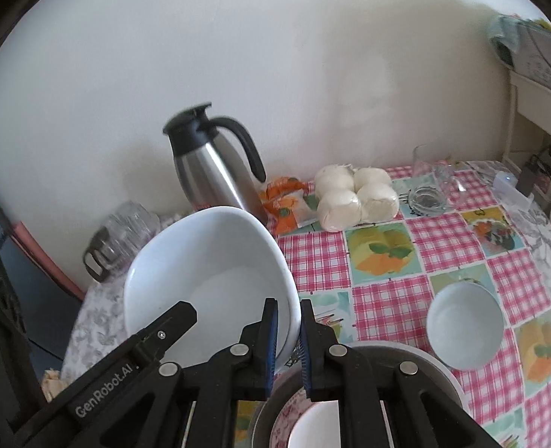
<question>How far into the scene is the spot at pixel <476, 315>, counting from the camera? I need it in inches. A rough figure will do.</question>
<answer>around 8 inches</answer>
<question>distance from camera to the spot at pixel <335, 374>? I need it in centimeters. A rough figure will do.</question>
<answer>around 6 centimeters</answer>
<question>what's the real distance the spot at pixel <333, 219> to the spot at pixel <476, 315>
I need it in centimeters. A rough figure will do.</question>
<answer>around 28 centimeters</answer>
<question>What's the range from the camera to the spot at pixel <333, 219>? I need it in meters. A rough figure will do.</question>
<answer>around 0.39 meters</answer>
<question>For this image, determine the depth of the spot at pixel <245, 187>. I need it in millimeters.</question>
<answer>around 425 millimeters</answer>
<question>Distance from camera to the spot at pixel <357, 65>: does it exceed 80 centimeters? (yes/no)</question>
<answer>no</answer>
